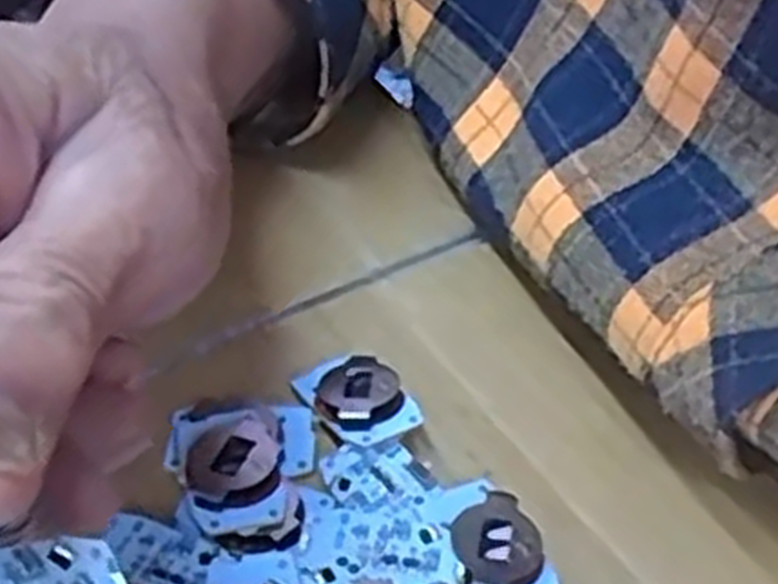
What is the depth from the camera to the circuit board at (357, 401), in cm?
24.6
